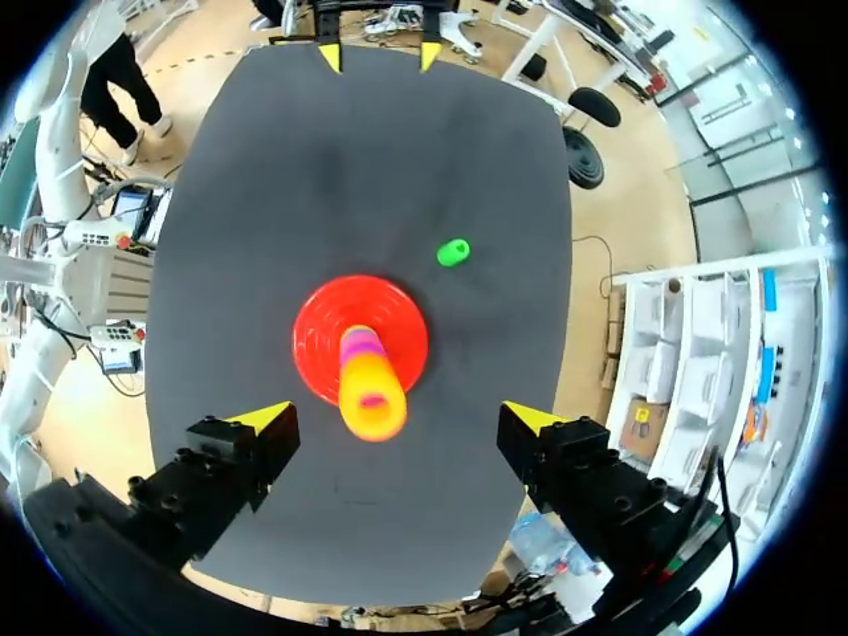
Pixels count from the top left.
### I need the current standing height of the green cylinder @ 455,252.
I'd say 5.1 cm.

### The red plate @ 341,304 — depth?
About 33.0 cm.

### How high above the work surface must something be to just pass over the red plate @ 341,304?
Its top is 2.4 cm up.

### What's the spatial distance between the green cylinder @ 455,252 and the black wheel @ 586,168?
They're about 101.7 cm apart.

